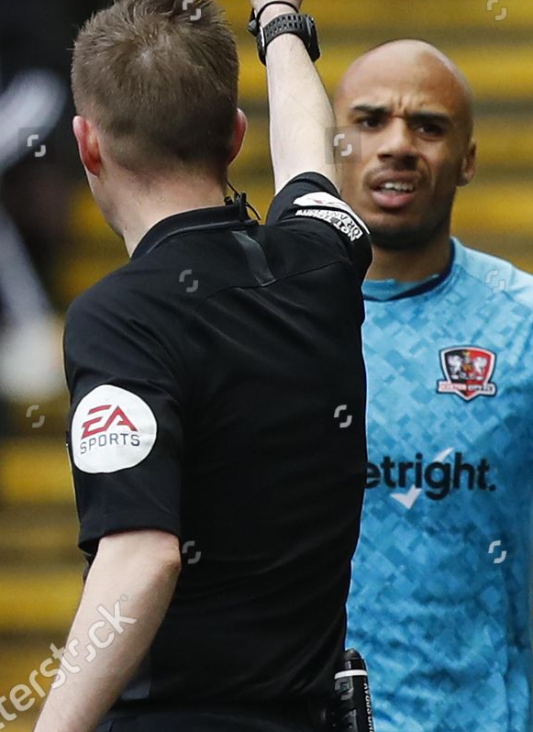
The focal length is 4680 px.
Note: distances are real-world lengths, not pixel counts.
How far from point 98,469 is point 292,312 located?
17.4 inches

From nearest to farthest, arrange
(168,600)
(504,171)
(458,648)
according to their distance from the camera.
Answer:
(168,600), (458,648), (504,171)

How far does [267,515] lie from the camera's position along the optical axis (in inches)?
207

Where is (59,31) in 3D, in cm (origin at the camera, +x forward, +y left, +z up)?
(1502, 66, 107)

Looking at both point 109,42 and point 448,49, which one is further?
point 448,49

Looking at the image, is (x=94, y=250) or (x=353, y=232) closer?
(x=353, y=232)

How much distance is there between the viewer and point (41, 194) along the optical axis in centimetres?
1502

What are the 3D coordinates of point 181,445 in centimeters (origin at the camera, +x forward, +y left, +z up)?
(508, 9, -9)

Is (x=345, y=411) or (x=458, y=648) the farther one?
(x=458, y=648)

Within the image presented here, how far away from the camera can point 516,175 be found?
50.5 feet

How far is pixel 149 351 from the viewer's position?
510 cm

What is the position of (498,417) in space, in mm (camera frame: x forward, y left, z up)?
(7022, -349, -78)

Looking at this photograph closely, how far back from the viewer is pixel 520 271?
7.41 meters

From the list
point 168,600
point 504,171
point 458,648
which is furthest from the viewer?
point 504,171

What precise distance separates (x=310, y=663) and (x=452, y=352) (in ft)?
5.91

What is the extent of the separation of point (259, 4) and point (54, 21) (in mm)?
8996

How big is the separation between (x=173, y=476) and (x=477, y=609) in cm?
192

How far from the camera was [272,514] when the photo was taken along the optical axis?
17.3 ft

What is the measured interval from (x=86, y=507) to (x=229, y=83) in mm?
608

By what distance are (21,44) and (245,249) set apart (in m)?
9.21

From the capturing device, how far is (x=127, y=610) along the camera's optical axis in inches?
193

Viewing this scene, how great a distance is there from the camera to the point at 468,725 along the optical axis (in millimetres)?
6850

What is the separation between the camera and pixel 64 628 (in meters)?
13.9
